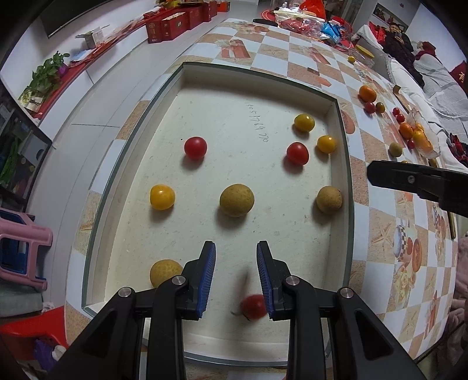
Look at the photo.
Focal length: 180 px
estimated width of the greenish-brown round fruit at pixel (236, 199): 28 millimeters
nearer item, the greenish-brown round fruit at pixel (236, 199) vs the red cherry tomato at pixel (298, 153): the greenish-brown round fruit
